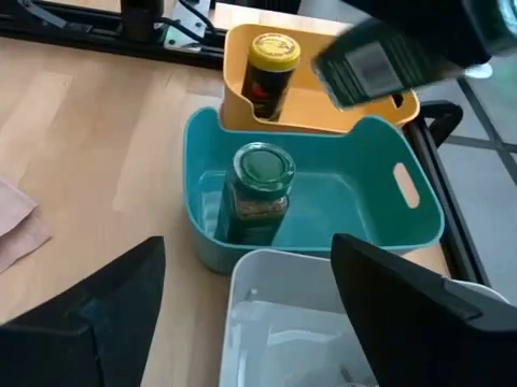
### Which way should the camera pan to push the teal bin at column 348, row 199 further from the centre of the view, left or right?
Left

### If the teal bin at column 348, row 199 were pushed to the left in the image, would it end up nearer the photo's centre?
Yes

